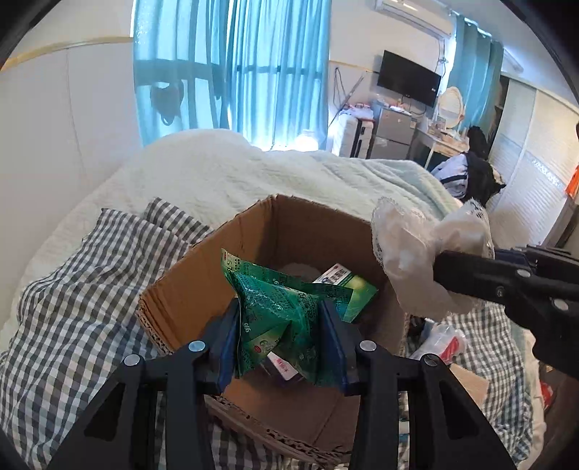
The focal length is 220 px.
Q: Report the depth value at the spot at pixel x=279, y=131. No need to be exact. Reply in plain English.
A: 2.09 m or so.
Q: what is distance of the spot at pixel x=410, y=91 to the camera
No need to be exact. Reply in plain English.
A: Approximately 1.56 m.
Q: Is the spot at pixel x=304, y=317 in front of the spot at pixel x=106, y=239, as seen from the camera?
A: Yes.
Q: The spot at pixel x=279, y=212 or the spot at pixel x=312, y=400, which one's closer? Reply in plain English.
A: Going with the spot at pixel x=312, y=400.
Q: In this image, is the spot at pixel x=453, y=131 over 4 m away from the camera?
A: No.
Q: Not the pixel distance, the real one: how far is the spot at pixel x=453, y=131 from the spot at pixel x=304, y=317? No need to be exact. Reply in plain English.
A: Estimated: 2.81 m.
